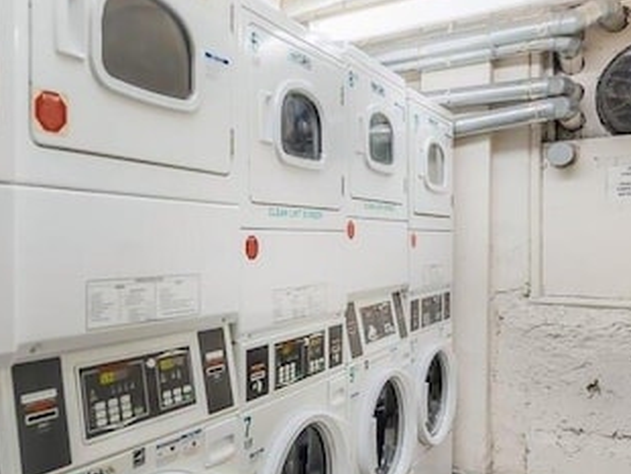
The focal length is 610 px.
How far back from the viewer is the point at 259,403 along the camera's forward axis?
5.54 feet

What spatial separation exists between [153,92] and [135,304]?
458 mm

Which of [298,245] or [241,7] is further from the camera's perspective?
[298,245]

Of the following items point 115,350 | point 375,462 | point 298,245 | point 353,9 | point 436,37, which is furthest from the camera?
point 436,37

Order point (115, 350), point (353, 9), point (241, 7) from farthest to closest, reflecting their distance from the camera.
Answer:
point (353, 9) → point (241, 7) → point (115, 350)

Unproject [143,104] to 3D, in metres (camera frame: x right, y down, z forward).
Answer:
(-0.36, -0.28, 1.23)

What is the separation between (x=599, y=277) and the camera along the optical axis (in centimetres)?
370

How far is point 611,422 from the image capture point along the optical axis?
363 centimetres

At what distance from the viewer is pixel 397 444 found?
9.13ft

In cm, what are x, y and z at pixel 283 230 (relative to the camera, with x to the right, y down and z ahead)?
(-11, -2, 188)

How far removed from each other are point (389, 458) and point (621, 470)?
1.55 metres

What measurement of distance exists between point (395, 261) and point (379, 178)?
1.32ft

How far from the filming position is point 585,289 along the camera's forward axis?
12.2ft

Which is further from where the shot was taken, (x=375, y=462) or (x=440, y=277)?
(x=440, y=277)

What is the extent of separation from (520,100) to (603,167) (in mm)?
565

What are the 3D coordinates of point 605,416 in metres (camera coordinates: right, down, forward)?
(1.52, 0.99, 3.65)

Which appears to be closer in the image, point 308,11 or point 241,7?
point 241,7

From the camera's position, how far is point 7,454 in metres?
0.91

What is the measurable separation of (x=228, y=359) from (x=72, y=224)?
0.65m

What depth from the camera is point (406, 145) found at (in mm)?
2977

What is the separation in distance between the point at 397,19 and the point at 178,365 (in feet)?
6.41

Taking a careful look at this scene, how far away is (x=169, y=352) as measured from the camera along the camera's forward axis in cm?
136

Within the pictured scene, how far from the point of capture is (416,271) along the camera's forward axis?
3084 millimetres
